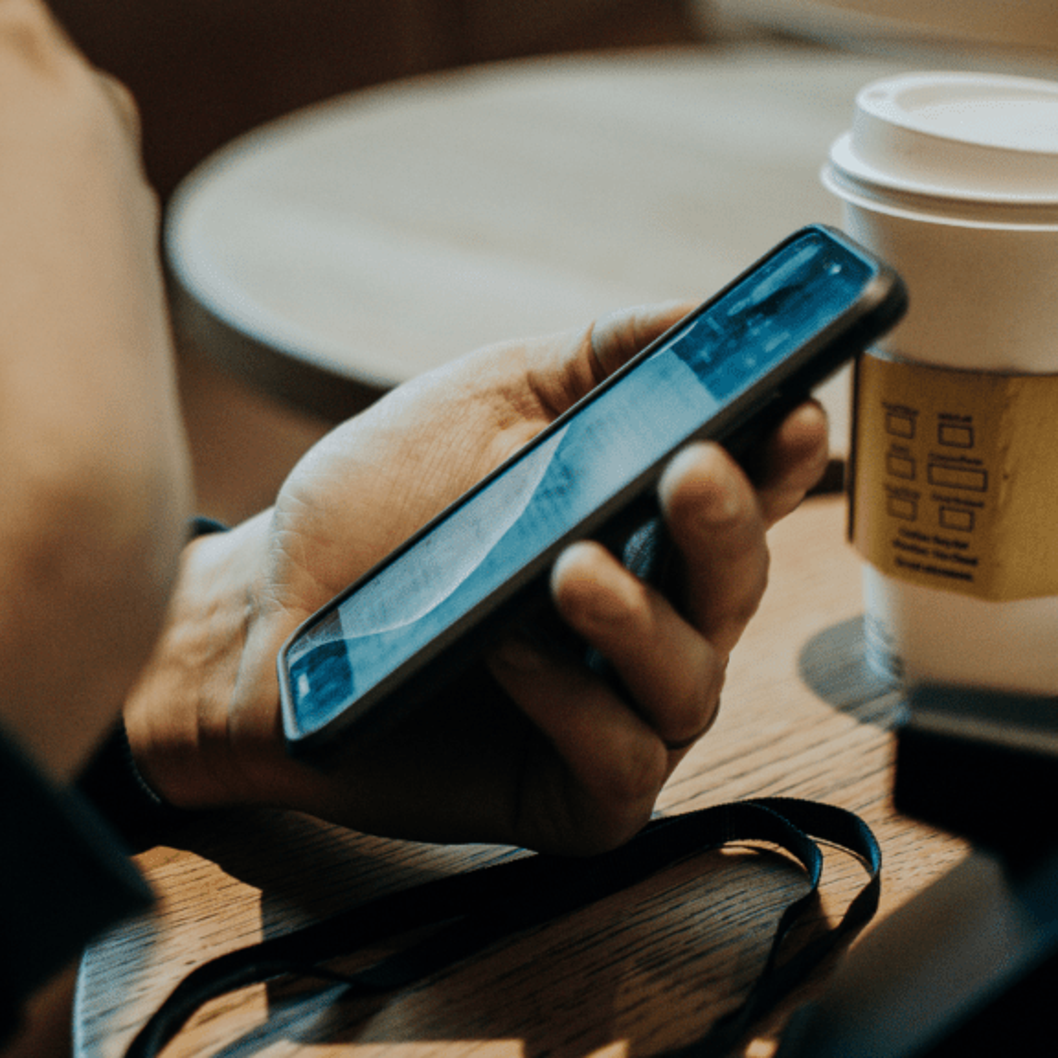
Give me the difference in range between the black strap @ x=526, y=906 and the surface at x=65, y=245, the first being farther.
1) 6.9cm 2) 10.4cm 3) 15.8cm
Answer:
1)
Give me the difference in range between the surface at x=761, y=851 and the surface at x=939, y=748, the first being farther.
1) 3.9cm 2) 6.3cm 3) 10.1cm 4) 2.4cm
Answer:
2)
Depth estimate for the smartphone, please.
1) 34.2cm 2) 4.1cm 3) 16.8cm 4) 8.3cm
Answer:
1)
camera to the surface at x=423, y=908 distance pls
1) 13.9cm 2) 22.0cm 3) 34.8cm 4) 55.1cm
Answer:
3)
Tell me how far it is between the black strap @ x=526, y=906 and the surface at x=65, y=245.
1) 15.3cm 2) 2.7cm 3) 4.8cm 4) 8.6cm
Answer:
1)
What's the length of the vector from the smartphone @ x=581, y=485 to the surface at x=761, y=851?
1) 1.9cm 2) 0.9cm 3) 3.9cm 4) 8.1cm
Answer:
4)
